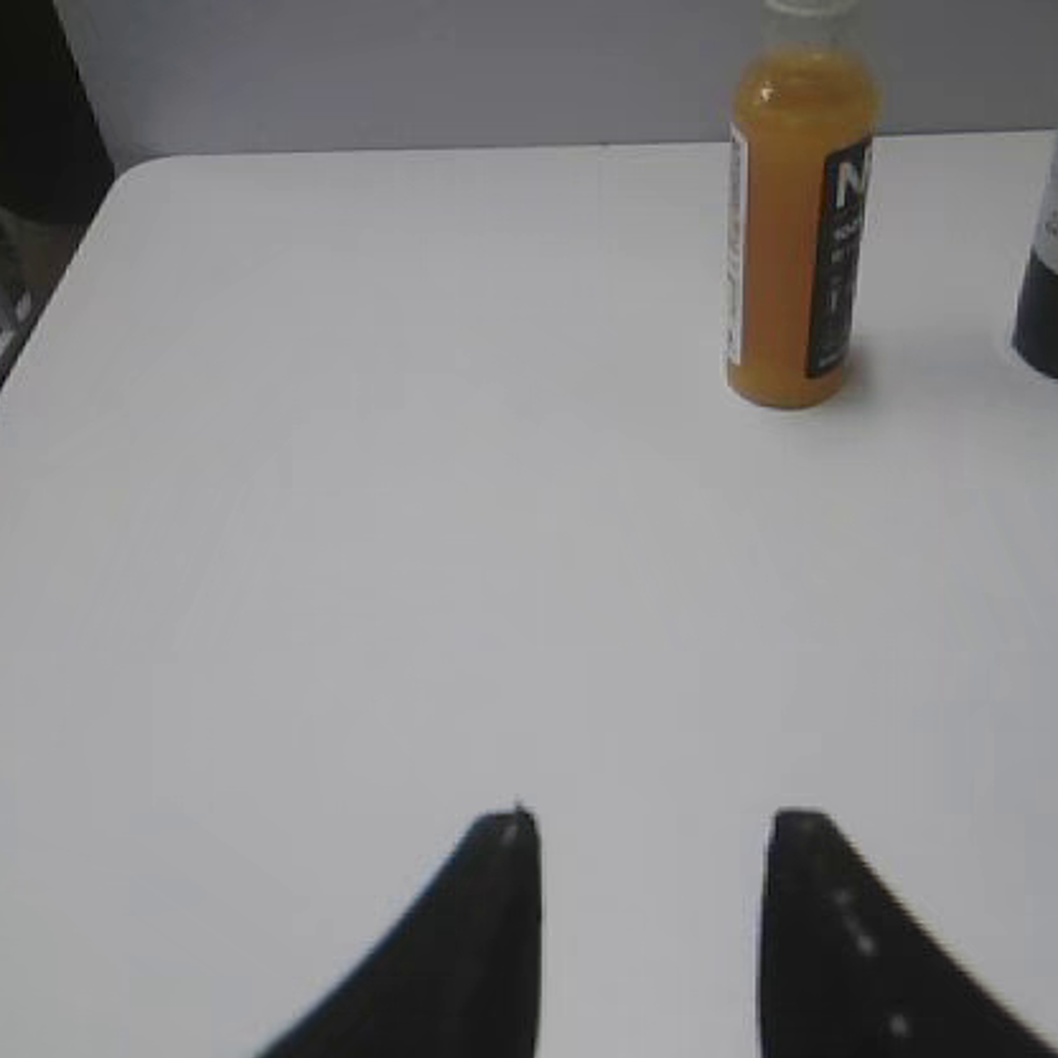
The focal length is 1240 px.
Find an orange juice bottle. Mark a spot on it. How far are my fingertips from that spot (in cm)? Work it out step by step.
Where the fingertips would meet: at (648, 913), depth ≈ 12.0 cm
Orange juice bottle: at (799, 204), depth ≈ 44.4 cm
Forward = object depth - fingertip depth = 44.4 - 12.0 = 32.4 cm
Right of the fingertips ≈ 6.0 cm
Down from the fingertips ≈ -16.4 cm
Straight-line distance = √(forward² + right² + down²) = √(32.4² + 6.0² + (-16.4)²) = 36.8 cm
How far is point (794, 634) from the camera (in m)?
0.423
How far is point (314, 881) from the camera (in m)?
0.358
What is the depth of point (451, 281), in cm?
56.8
